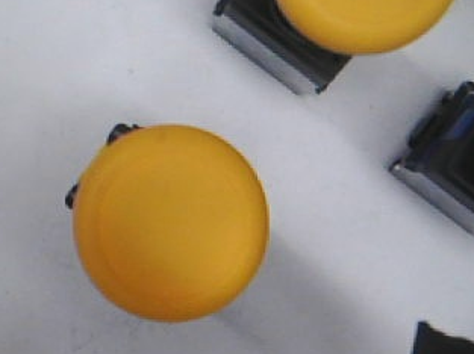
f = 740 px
(1) Give me the width of the yellow button at <168, 208>, please. (in inches)
Solution: 1.5 inches
(2) What's the distance to the yellow button at <168, 208> from the camera position (inches)?
Solution: 5.5 inches
